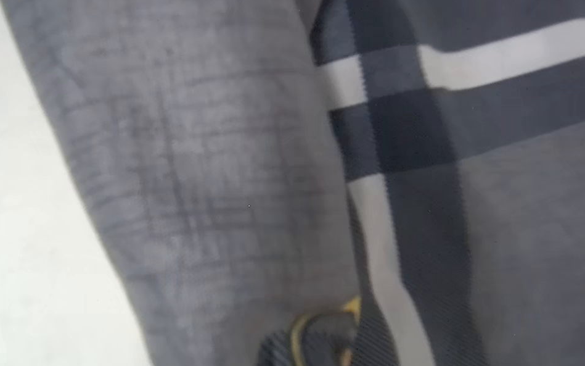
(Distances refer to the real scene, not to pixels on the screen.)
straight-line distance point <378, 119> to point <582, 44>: 0.10m
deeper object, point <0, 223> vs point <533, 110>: point <533, 110>
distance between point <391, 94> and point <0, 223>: 0.13m
